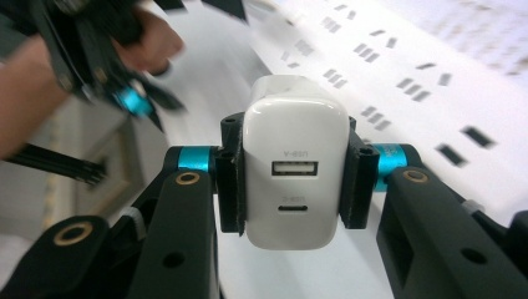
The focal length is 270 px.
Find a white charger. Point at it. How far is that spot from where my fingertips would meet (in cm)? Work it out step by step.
Where the fingertips would meet: at (285, 165), depth ~ 11.2 cm
White charger: at (295, 128), depth ~ 8.5 cm
Forward = object depth - fingertip depth = 8.5 - 11.2 = -2.7 cm
Right of the fingertips ~ 0.1 cm
Down from the fingertips ~ -1.3 cm
Total distance = sqrt(forward**2 + right**2 + down**2) = sqrt((-2.7)**2 + 0.1**2 + (-1.3)**2) = 3.0 cm
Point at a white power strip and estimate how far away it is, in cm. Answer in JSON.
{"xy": [424, 97], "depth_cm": 14.6}
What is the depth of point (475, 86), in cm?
13.5
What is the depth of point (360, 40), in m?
0.182
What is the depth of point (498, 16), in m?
0.170
